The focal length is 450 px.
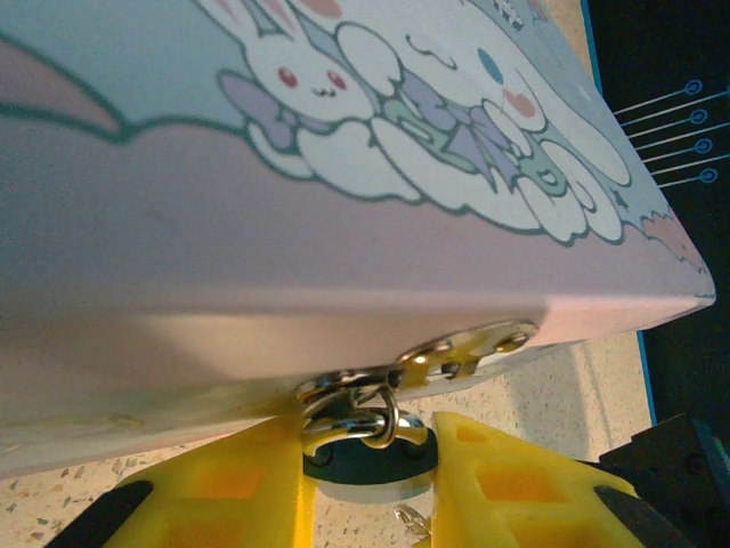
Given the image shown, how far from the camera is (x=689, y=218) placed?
0.552m

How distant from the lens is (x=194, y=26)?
0.153 feet

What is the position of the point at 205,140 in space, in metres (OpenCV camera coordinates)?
(-0.015, -0.013, 0.042)

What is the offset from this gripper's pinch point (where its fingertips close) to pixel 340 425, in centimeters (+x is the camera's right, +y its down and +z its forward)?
(-0.5, -0.9, -2.1)

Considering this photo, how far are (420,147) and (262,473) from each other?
5.3 centimetres

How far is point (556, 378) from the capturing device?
34.6cm

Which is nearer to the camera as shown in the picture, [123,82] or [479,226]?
[123,82]

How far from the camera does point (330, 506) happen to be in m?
0.174

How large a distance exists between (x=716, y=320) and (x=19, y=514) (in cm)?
67.3

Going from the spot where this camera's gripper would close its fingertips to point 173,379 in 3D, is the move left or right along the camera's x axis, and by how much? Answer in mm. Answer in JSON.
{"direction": "left", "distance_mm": 24}

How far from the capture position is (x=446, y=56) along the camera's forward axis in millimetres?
78

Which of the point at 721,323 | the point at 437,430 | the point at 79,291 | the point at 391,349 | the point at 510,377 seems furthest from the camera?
the point at 721,323

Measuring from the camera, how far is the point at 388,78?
0.064 m

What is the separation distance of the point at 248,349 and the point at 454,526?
0.042m

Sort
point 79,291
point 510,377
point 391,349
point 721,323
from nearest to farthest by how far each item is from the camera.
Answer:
point 79,291 < point 391,349 < point 510,377 < point 721,323

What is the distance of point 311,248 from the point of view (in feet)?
0.142

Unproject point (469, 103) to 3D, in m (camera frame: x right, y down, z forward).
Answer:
(0.018, -0.029, 0.076)

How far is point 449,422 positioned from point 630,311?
40 mm

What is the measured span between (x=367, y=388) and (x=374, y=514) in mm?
145

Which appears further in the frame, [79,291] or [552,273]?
[552,273]

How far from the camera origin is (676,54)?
1.806 feet

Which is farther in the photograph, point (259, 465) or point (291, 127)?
point (259, 465)

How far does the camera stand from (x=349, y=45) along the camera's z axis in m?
0.061

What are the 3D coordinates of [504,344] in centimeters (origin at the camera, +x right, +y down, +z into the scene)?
(2.4, 1.2, 7.6)

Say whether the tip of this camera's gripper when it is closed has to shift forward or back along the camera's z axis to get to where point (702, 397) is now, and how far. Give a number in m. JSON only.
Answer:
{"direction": "forward", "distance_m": 0.460}

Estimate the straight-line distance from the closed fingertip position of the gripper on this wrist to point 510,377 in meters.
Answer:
0.224

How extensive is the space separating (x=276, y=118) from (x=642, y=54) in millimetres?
700
